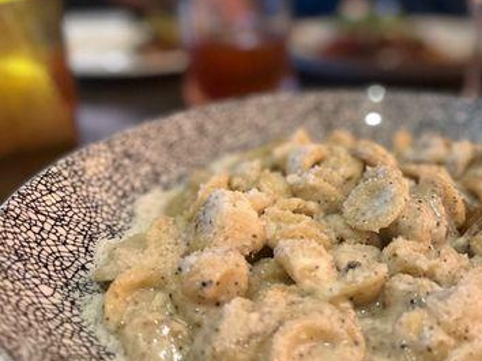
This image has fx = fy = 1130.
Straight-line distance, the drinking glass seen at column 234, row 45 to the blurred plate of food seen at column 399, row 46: 18.8 cm.
